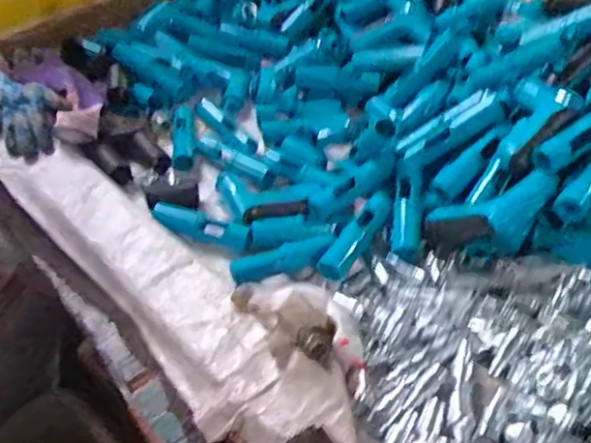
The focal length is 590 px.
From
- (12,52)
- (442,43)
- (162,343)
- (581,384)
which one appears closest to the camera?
(581,384)

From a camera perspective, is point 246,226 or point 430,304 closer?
point 430,304

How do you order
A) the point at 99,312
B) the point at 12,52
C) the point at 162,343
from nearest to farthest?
the point at 162,343
the point at 99,312
the point at 12,52

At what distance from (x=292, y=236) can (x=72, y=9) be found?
0.593m

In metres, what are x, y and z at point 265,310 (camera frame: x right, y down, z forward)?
(-0.026, 0.076, 0.502)

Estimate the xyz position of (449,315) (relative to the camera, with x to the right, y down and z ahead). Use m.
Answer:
(0.153, 0.093, 0.584)

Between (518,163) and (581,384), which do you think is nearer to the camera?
(581,384)

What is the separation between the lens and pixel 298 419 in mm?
491

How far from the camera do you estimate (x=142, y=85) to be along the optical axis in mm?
859

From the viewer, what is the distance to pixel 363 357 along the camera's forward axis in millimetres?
559

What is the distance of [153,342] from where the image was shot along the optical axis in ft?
1.893

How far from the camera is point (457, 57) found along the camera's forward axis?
31.53 inches

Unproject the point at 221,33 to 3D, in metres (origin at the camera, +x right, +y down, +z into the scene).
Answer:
(-0.118, -0.303, 0.937)

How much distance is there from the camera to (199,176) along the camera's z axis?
759 mm

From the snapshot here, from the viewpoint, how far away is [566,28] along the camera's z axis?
2.248ft

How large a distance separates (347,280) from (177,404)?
0.211 m

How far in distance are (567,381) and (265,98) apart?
549mm

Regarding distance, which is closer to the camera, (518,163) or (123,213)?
(518,163)

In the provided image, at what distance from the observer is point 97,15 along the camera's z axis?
37.51 inches

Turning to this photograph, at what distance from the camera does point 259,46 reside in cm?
94.5

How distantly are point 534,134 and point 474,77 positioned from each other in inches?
6.41

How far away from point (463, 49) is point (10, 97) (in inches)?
24.49

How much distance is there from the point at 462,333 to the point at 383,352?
81 mm
